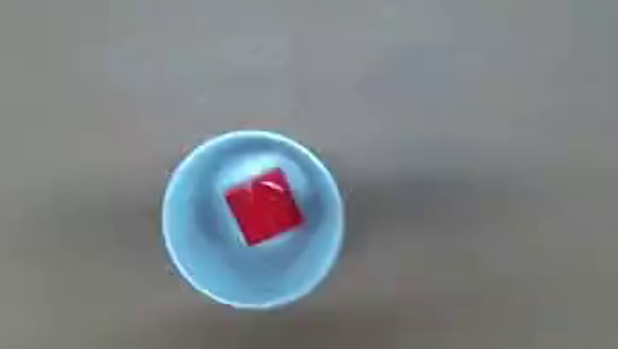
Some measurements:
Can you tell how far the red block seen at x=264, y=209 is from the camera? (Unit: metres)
0.34 m
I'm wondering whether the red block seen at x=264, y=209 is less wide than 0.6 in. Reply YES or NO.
NO
